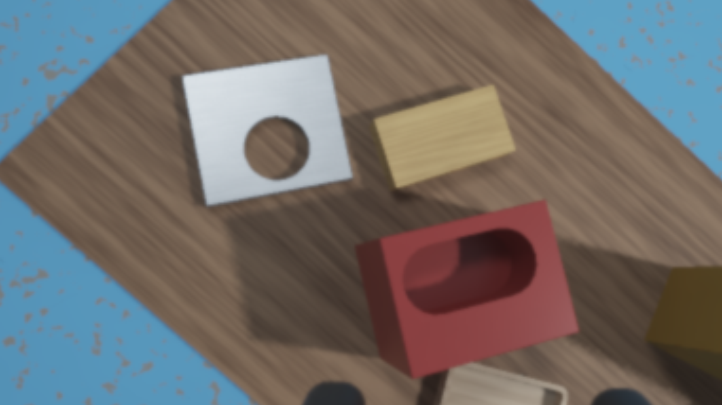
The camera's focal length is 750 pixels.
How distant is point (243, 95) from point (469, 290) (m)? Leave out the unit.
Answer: 0.151
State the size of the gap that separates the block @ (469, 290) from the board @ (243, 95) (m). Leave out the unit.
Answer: 0.034
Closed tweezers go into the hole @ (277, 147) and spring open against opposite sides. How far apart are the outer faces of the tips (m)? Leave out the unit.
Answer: 0.034
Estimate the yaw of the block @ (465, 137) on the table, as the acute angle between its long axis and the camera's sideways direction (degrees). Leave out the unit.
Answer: 18
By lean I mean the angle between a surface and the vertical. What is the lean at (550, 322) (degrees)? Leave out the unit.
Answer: 90
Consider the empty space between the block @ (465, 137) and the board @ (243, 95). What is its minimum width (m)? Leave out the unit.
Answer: 0.015
